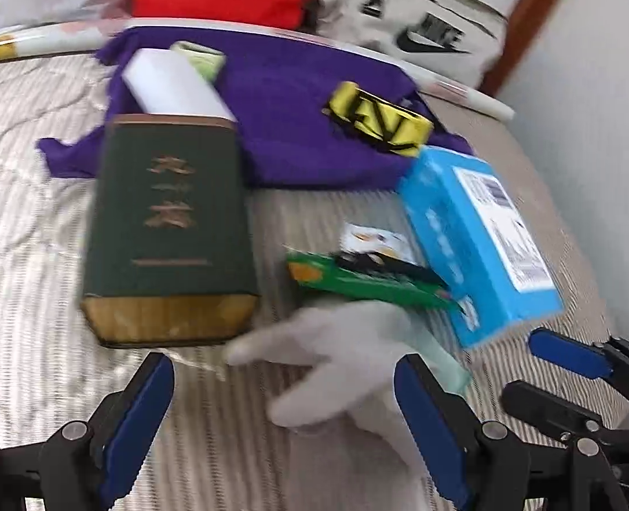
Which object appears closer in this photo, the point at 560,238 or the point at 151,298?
the point at 151,298

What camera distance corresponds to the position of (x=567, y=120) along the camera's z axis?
0.546m

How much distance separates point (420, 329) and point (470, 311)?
0.128 feet

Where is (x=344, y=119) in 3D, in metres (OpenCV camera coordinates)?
(0.030, -0.129, 0.320)

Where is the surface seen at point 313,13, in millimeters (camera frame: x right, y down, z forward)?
(6, -362, 444)

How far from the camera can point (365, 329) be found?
174 millimetres

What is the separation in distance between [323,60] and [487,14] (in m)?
0.354

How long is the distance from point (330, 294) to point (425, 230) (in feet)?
0.373

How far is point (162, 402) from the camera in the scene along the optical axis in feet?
0.310

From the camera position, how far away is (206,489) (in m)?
0.142

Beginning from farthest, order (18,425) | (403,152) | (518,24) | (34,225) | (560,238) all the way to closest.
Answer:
(518,24)
(560,238)
(403,152)
(34,225)
(18,425)

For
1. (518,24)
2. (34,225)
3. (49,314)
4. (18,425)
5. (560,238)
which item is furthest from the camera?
(518,24)

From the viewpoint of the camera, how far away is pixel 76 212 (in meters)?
0.197

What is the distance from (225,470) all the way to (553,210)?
558mm

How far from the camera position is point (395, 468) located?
0.592 ft

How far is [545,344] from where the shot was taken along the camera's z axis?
0.180 m

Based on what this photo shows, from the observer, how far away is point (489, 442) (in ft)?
0.224

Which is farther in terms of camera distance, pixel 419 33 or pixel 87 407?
pixel 419 33

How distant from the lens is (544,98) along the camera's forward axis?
23.12 inches

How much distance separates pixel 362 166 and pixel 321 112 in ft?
0.349

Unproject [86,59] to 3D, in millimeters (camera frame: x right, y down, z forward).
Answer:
(-244, -220, 287)

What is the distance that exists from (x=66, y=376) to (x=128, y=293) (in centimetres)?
7.8

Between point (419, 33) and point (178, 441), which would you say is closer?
point (178, 441)
